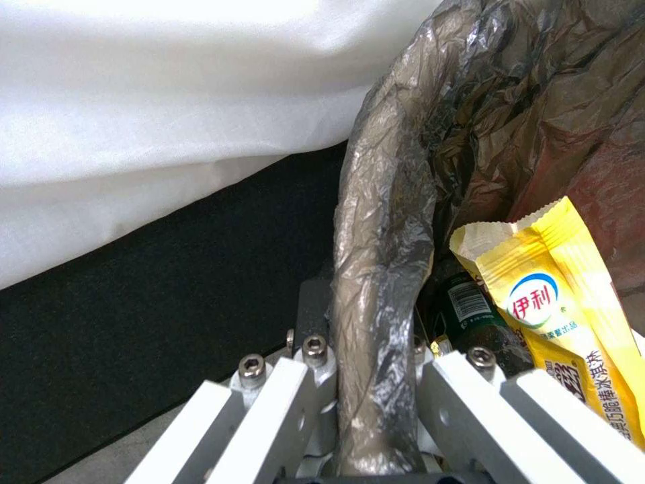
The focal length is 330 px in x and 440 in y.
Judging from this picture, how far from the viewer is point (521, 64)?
159 mm

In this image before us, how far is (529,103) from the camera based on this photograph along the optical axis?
0.183 meters

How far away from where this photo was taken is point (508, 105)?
178 millimetres

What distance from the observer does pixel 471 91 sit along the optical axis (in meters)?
0.146

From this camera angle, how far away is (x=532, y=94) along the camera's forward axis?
17.9 cm

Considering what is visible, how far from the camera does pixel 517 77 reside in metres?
0.165
